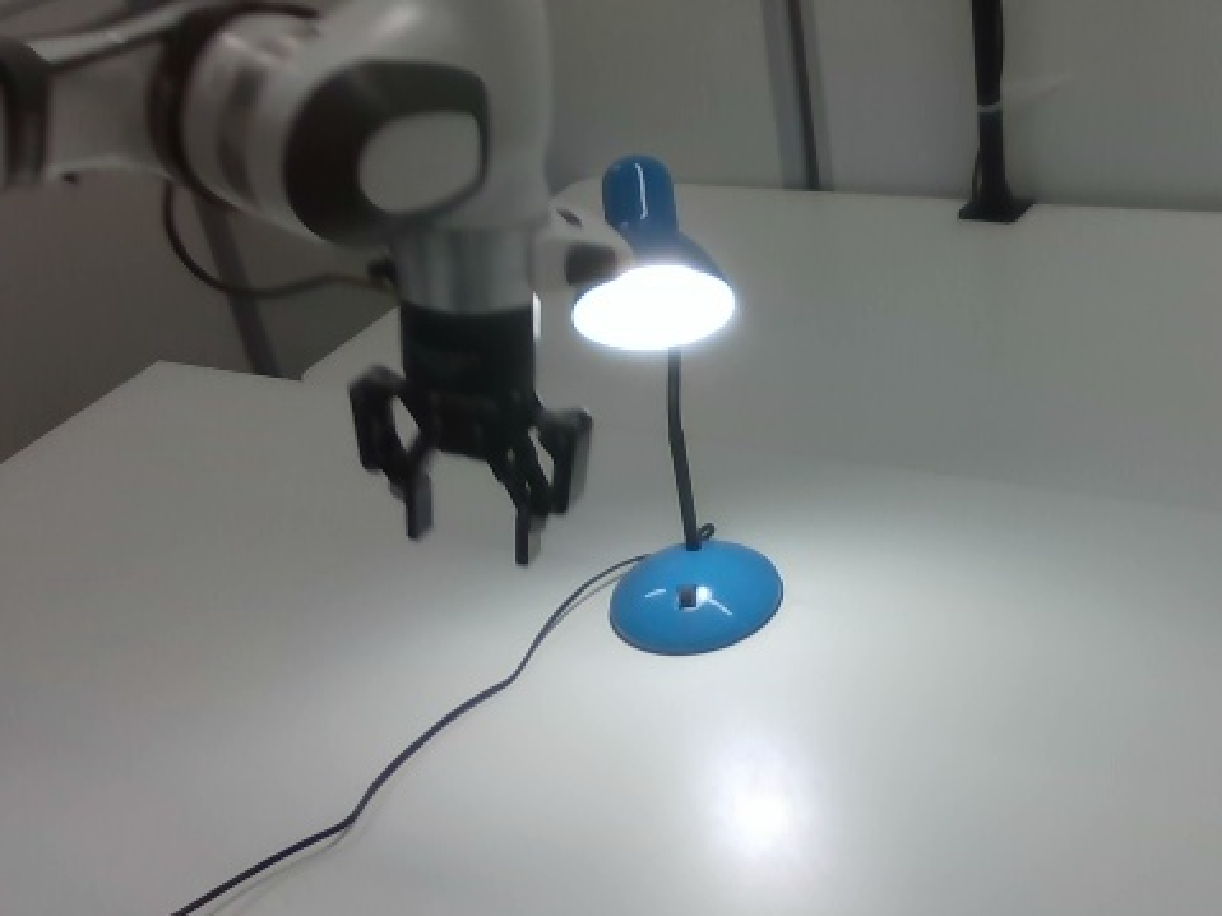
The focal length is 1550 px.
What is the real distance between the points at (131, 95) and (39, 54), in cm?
4.7
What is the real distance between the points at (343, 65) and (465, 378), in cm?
20.0
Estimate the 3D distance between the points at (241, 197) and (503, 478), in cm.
22.9
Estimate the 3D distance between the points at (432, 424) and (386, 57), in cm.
23.8
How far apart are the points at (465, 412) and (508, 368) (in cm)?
4.8
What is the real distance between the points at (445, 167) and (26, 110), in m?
0.181
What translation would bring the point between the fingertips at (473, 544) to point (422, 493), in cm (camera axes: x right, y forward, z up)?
-2.9, -1.1, 3.1
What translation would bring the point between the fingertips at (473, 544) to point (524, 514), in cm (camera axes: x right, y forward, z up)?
3.8, -4.0, 1.8
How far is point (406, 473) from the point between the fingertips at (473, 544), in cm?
6.2
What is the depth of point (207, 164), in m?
0.720
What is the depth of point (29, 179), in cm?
69.9
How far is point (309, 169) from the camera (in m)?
0.688
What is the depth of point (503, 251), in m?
0.804
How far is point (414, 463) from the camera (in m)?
0.905
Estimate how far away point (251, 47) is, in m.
0.703
